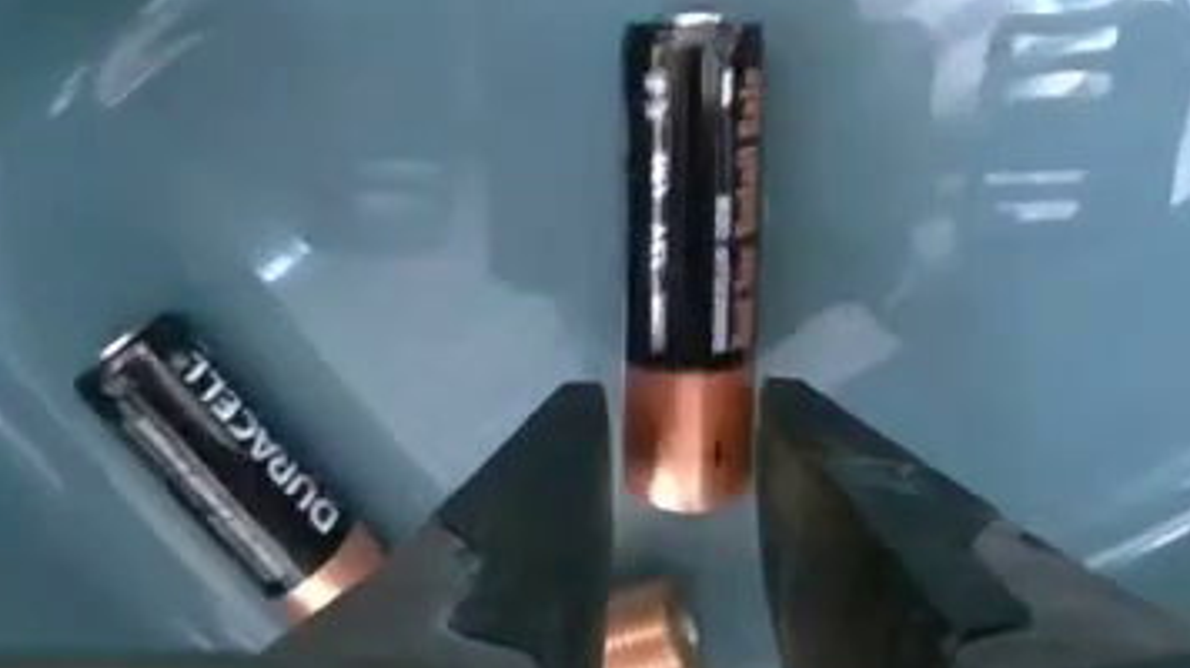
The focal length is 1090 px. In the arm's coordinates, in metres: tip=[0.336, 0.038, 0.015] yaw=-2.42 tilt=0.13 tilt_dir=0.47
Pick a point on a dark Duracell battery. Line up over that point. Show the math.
Dark Duracell battery: pixel (693, 242)
Spot straight below the gripper: (668, 425)
Gap right in the picture ≈ 0.002 m
Gap up in the picture ≈ 0.020 m
Picture right, in the arm's axes = (cos(yaw), sin(yaw)) = (cos(-2.42), sin(-2.42)) = (-0.751, -0.661)
Picture up, in the arm's axes = (-sin(yaw), cos(yaw)) = (0.661, -0.751)
Move = gap right × picture right + gap up × picture up = 0.002 × (-0.751, -0.661) + 0.020 × (0.661, -0.751) = (0.012, -0.016) m
New position = tip + move = (0.336, 0.038) + (0.012, -0.016) = (0.348, 0.022) m
Length of the move = √(0.012² + (-0.016)²) = 0.02000 m
Lined up before moving (within 0.02 m)? 0.02000 ≥ 0.02, so no
